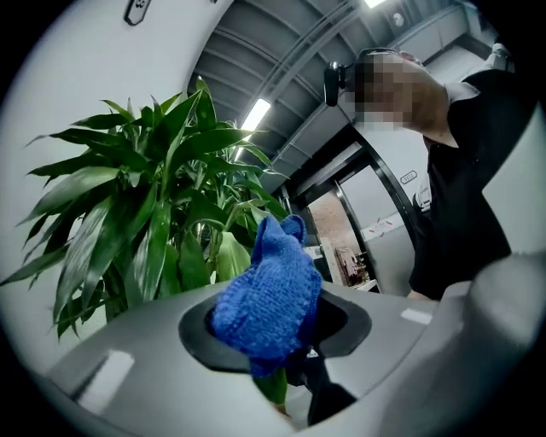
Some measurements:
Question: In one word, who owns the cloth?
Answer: Unknown

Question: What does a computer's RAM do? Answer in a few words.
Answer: Temporarily holds data in use

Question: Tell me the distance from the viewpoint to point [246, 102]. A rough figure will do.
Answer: About 1.5 m.

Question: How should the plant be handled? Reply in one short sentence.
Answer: Move it gently by its base so the leaves don't bend or tear.

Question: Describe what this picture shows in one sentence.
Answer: A wide-angle indoor view shows a blue cloth in front of a leafy green plant, with a person in a dark top on the right whose face is blurred out.

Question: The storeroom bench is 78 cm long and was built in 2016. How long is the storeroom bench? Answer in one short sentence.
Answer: The storeroom bench is 78 cm long.

